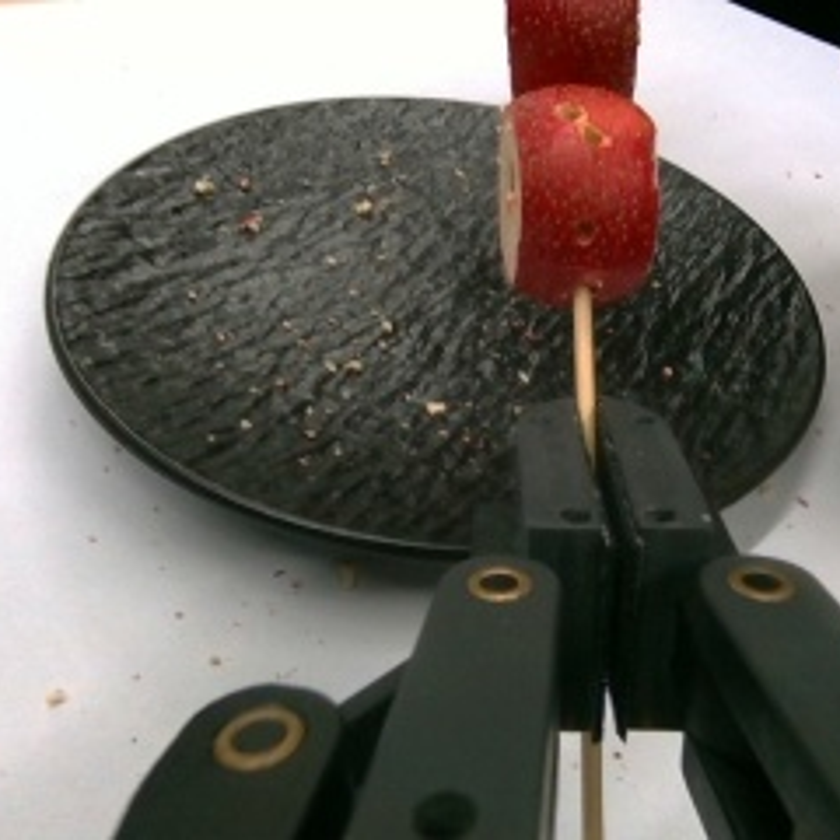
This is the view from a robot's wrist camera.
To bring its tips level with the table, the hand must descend 5.9 centimeters.
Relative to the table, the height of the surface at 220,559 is 0.0 centimeters.
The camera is 14.2 centimeters above the table.
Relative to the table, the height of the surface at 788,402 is 2.1 centimeters.
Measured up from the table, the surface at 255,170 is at 1.6 centimeters.
